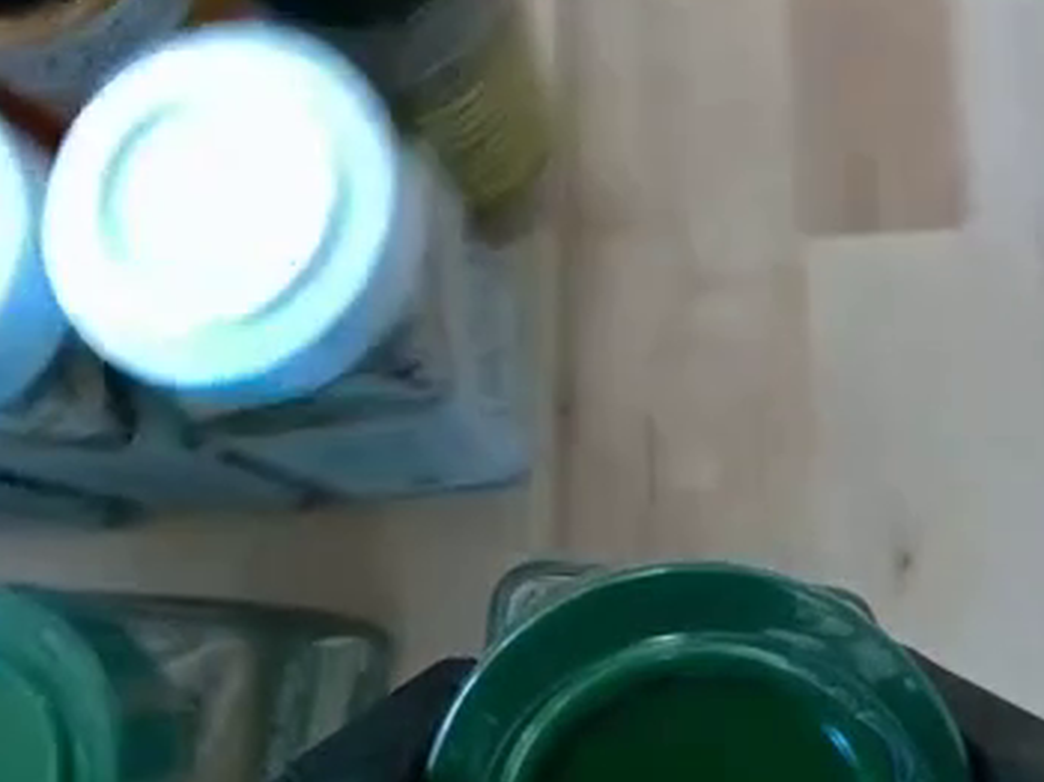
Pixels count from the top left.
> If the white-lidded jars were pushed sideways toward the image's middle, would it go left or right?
right
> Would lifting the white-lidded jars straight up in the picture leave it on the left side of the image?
yes
